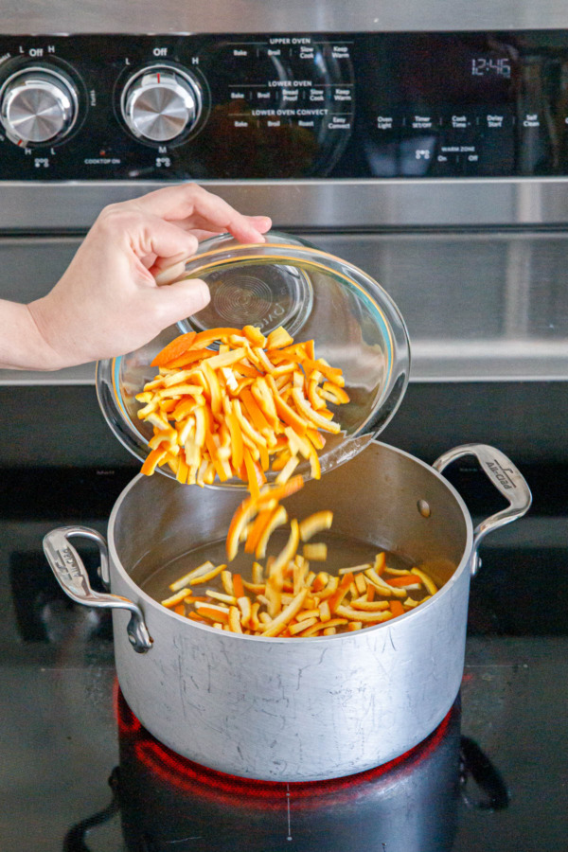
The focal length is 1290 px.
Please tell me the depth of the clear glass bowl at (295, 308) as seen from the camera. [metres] 0.898 m from the camera.
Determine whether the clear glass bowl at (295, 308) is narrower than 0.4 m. yes
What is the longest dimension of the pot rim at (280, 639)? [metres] I'd guess 0.199 m.
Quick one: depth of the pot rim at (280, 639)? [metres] It's roughly 0.674 m from the lens.
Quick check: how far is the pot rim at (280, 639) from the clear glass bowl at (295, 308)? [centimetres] About 29.6 cm.
